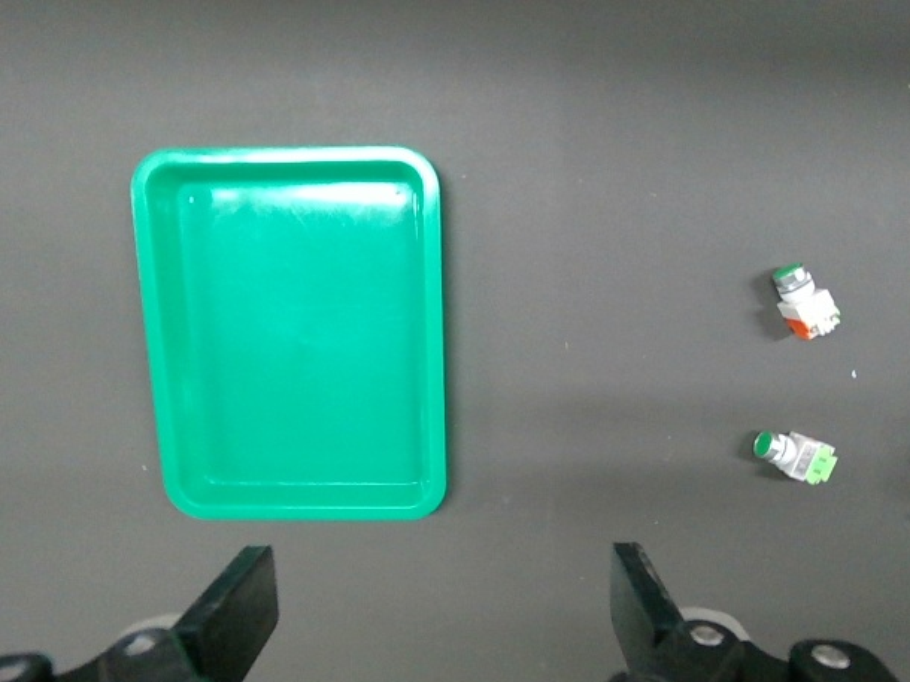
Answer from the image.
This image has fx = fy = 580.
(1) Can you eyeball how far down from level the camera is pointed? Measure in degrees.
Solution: 81 deg
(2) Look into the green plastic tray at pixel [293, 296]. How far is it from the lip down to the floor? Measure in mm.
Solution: 29 millimetres
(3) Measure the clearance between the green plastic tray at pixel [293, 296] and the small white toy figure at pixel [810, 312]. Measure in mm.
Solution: 288 millimetres
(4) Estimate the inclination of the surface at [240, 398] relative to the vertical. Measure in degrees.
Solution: 90 deg
